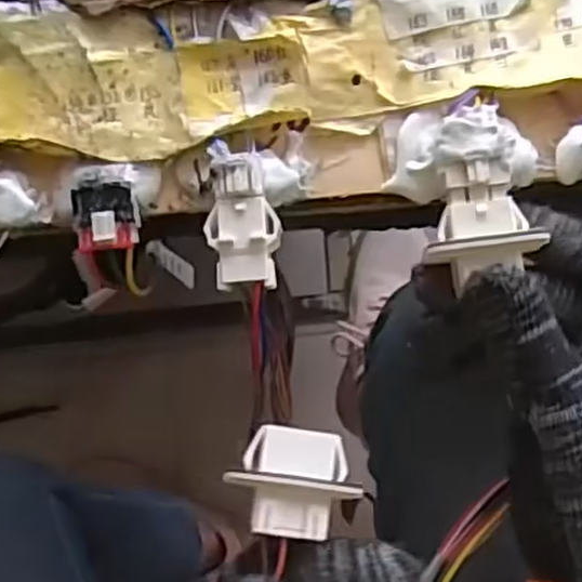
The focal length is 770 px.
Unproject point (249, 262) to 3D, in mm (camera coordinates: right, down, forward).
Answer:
(-14, -10, 268)

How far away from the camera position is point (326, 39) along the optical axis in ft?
0.947

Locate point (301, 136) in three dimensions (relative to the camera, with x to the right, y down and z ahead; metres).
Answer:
(0.004, -0.058, 0.290)

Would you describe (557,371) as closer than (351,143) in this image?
Yes

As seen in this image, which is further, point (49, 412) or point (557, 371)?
point (49, 412)

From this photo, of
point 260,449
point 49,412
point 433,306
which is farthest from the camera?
point 49,412

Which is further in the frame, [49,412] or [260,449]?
[49,412]

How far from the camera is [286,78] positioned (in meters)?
0.283

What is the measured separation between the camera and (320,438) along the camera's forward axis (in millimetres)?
244

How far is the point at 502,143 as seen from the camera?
268mm

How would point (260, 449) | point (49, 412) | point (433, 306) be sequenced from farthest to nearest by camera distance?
point (49, 412) → point (433, 306) → point (260, 449)

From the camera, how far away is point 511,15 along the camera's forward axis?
286 mm

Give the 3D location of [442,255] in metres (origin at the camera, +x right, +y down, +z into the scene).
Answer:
(0.054, -0.012, 0.271)

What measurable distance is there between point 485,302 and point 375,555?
3.43 inches

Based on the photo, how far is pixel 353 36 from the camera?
11.38 inches

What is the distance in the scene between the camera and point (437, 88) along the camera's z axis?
0.284m

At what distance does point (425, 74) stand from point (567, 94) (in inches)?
2.19

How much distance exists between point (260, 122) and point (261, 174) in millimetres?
22

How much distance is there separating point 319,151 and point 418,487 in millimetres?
188

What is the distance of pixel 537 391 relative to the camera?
0.258 meters

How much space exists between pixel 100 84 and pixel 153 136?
0.029 metres

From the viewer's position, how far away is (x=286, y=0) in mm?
292

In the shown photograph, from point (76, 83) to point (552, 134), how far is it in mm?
181
